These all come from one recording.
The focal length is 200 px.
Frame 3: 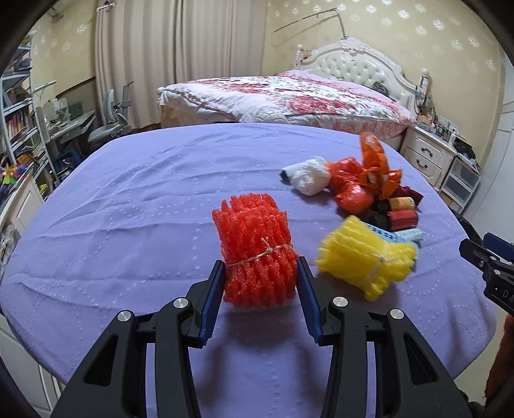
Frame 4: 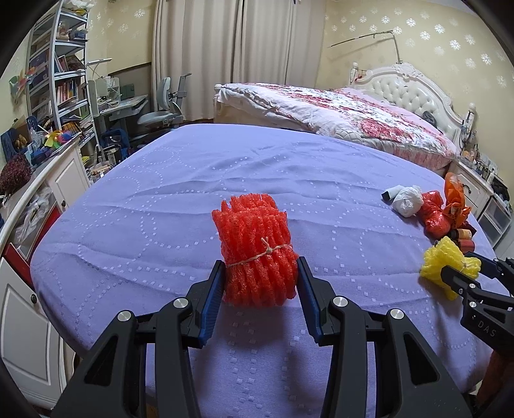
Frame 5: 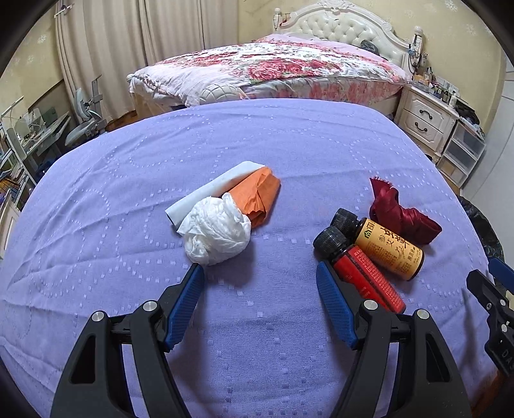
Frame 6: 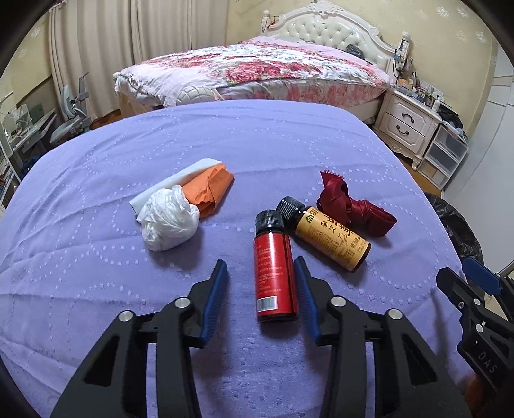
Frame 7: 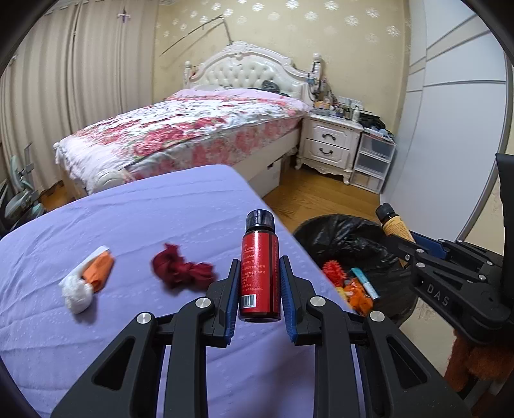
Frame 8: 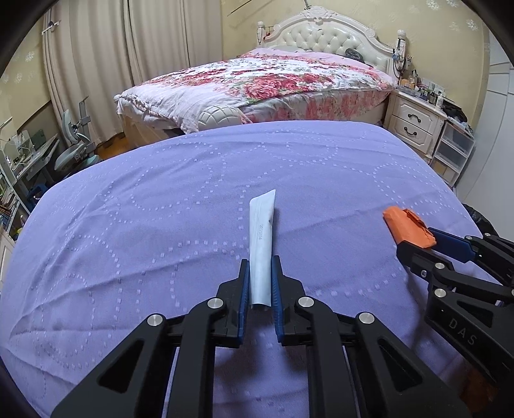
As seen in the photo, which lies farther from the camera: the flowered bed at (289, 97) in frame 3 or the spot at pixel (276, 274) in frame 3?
The flowered bed at (289, 97) in frame 3 is the more distant one.
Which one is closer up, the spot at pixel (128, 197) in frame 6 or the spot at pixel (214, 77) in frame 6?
Going with the spot at pixel (128, 197) in frame 6.
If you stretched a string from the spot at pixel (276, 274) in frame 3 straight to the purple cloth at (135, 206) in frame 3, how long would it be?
Roughly 197 millimeters in a straight line.
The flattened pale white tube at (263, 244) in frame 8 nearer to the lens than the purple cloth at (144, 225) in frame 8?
yep
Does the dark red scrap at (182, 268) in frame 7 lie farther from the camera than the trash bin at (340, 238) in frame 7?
nope
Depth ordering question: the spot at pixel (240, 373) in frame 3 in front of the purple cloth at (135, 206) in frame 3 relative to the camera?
yep
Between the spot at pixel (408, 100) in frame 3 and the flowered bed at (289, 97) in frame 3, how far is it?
1767 millimeters
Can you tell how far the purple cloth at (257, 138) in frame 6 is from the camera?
It's 222 millimeters away.
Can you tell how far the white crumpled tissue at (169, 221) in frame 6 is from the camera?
Somewhere near 108 millimeters.
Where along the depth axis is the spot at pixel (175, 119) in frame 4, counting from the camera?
I'd say 1826 millimeters.
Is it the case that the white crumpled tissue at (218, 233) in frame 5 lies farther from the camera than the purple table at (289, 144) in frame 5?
nope
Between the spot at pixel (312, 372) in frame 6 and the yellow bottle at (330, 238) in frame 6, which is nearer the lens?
the spot at pixel (312, 372) in frame 6
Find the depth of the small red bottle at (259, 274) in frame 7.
Its depth is about 103 millimeters.
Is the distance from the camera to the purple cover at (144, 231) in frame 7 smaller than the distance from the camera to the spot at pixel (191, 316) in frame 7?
nope
